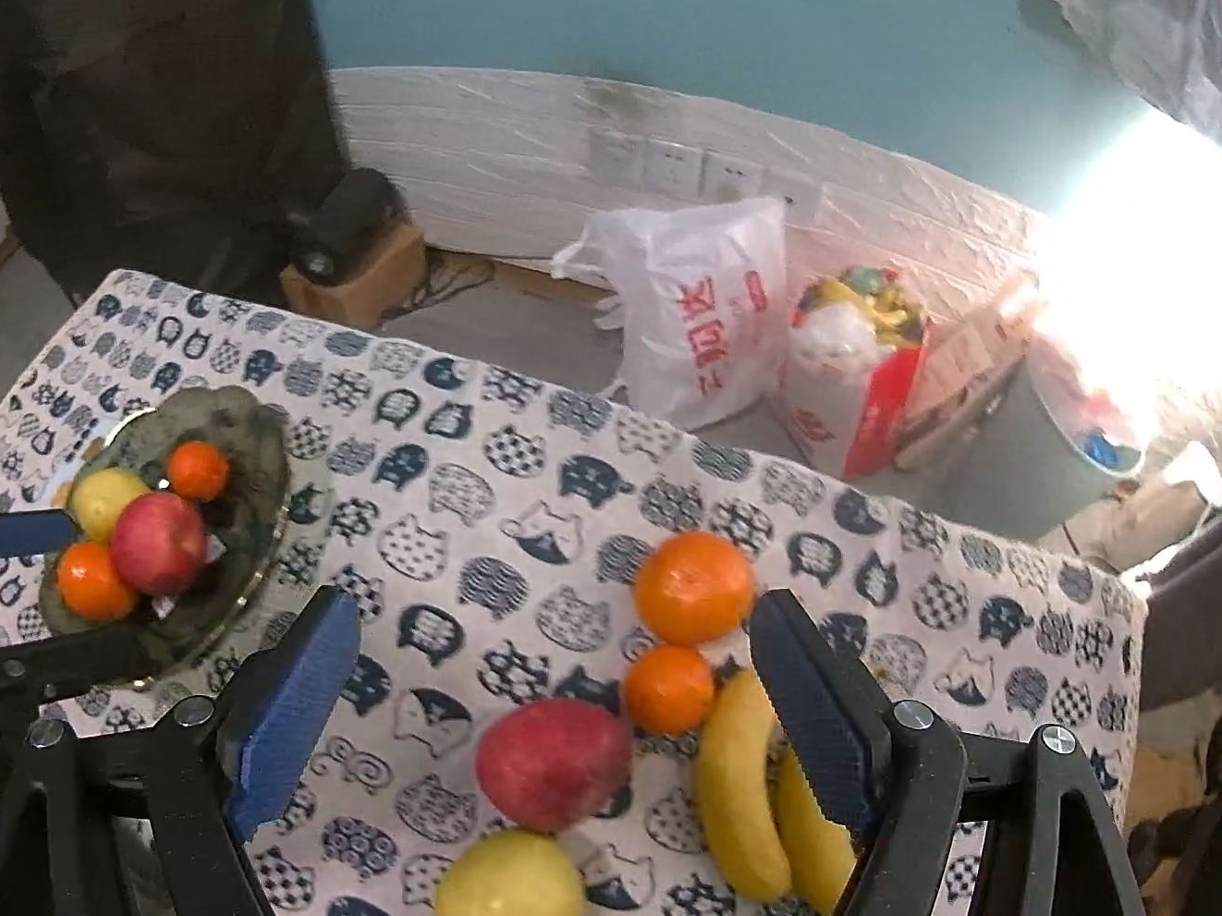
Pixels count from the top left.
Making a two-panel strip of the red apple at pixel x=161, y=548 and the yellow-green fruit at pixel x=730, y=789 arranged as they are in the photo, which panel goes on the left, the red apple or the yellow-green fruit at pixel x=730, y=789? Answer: the red apple
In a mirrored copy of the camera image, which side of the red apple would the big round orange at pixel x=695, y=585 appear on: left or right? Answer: left
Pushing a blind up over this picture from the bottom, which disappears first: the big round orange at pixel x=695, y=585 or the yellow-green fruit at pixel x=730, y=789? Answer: the yellow-green fruit
